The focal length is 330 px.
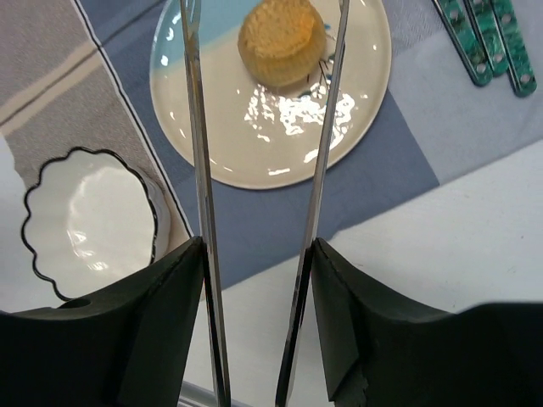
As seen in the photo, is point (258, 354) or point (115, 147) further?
point (115, 147)

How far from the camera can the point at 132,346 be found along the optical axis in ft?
0.239

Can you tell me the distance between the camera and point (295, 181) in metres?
0.276

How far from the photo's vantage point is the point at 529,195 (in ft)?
0.806

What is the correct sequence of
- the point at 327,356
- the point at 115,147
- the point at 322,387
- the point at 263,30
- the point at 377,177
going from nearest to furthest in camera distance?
the point at 327,356
the point at 263,30
the point at 377,177
the point at 322,387
the point at 115,147

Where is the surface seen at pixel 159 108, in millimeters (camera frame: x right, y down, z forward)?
(-103, -91, 302)

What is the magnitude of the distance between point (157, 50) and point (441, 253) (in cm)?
30.2

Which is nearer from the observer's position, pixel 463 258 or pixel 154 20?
pixel 463 258

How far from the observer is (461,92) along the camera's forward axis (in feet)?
0.829

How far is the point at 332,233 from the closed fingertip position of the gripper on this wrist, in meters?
0.143

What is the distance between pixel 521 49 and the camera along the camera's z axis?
239 mm

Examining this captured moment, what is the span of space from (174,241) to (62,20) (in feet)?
0.828

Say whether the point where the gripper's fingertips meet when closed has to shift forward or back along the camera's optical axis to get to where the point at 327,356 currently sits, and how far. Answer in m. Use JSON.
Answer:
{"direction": "back", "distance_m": 0.044}

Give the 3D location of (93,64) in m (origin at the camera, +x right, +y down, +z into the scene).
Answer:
(-0.176, -0.142, 0.326)

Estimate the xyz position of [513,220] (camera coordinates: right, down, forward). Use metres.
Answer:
(0.183, 0.009, 0.249)

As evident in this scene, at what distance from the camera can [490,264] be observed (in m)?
0.254

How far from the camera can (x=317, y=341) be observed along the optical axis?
28.9 cm

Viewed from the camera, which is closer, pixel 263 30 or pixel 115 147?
pixel 263 30

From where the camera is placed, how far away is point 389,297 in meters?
0.083

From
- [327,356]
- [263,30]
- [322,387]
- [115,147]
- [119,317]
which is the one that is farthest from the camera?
[115,147]

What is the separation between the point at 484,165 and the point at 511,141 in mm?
25

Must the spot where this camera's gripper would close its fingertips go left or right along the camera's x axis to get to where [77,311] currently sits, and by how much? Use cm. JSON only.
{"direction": "left", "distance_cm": 3.3}

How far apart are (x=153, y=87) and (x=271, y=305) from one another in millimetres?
225

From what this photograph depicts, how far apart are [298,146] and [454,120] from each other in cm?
12.2

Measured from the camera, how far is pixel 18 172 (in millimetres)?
351

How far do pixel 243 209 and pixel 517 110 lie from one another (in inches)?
8.95

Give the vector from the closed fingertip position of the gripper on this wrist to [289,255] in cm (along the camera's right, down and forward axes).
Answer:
(2.2, 2.4, 14.1)
